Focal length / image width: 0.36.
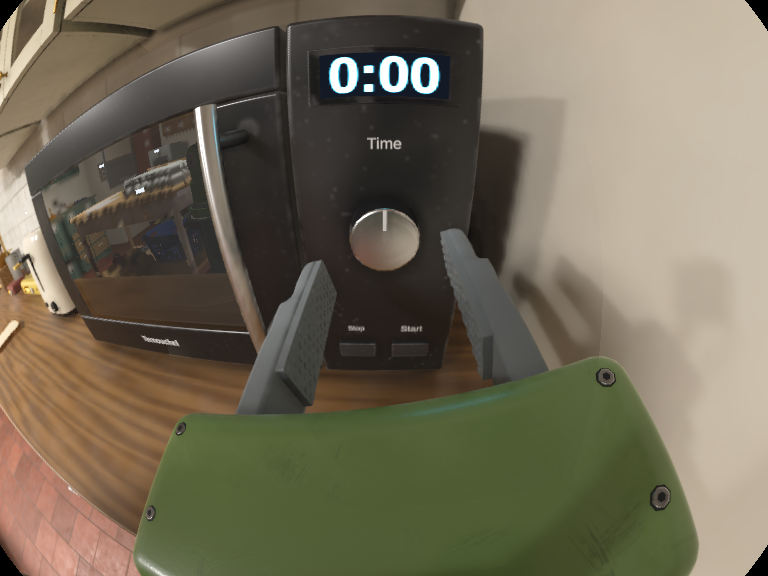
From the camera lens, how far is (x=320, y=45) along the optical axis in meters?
0.107

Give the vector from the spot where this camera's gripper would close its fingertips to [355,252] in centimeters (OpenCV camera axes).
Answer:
(-1.7, -0.4, 1.1)

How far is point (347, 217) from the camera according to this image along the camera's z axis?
167 mm

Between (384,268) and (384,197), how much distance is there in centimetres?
4.2

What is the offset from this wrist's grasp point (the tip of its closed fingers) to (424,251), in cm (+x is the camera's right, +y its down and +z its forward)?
(2.6, -0.7, 3.6)

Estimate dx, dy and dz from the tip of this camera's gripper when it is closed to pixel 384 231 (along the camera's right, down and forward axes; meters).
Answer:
(0.000, -0.014, 0.004)

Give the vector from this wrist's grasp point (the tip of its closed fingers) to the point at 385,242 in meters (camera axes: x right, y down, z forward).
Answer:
(0.000, -0.009, 0.008)

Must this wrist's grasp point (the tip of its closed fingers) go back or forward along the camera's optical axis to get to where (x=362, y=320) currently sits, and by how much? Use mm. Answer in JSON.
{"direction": "forward", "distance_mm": 70}

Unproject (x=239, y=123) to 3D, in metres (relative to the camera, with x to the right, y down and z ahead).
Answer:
(-0.086, -0.097, 0.130)

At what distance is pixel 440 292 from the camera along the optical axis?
200 mm

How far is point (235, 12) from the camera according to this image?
32.3 centimetres

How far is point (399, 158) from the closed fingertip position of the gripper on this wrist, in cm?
5.8

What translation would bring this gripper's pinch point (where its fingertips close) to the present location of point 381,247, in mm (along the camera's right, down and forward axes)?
(-2, -6, 10)

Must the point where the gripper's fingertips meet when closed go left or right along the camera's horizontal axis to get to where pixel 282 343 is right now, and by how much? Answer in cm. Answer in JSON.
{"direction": "left", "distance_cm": 3.5}

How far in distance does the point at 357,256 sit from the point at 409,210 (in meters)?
0.040

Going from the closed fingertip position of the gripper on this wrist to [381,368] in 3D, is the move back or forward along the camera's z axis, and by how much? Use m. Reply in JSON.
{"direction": "forward", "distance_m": 0.104}

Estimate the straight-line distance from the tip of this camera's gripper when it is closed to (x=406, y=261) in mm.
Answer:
19

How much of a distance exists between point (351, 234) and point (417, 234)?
0.036 metres

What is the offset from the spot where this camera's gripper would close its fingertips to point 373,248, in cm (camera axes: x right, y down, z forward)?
(-0.7, -0.6, 1.0)

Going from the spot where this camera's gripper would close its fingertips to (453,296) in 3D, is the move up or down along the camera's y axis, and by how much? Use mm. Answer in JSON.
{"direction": "down", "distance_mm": 23}
